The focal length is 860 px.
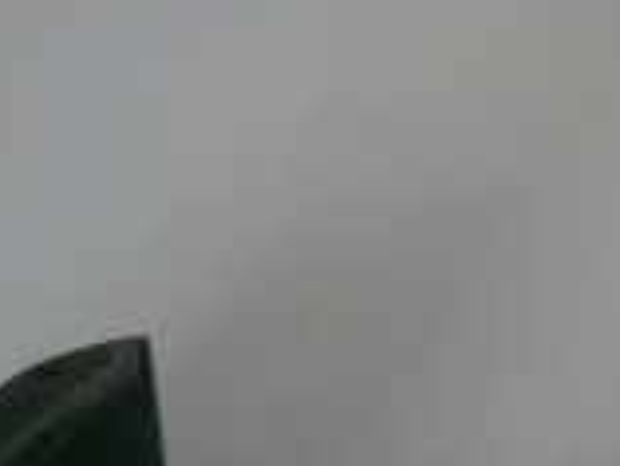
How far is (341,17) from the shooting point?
211 mm

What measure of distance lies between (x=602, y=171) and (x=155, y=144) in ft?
0.31

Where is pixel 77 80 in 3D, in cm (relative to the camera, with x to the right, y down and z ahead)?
(-4.8, -3.2, 20.2)

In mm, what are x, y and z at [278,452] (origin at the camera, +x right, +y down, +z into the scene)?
(-5, 37, 147)

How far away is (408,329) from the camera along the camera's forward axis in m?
0.16

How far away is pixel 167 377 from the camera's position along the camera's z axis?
6.18 inches

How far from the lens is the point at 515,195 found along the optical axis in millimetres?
176

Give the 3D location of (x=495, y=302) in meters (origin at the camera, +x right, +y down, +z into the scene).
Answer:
(0.036, 0.013, 0.161)

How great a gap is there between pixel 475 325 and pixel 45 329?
7.7 centimetres

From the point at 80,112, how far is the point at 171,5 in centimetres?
3.7

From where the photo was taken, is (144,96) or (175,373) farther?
(144,96)

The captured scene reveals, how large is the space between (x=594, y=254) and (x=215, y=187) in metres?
0.08

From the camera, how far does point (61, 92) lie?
0.20 meters

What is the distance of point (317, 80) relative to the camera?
0.653 ft

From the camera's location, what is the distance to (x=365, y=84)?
0.647 feet

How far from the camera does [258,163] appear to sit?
18.5 cm

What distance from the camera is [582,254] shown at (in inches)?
6.56

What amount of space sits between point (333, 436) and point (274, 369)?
17mm

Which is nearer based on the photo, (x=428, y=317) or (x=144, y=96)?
(x=428, y=317)

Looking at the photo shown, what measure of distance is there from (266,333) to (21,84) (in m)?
0.08
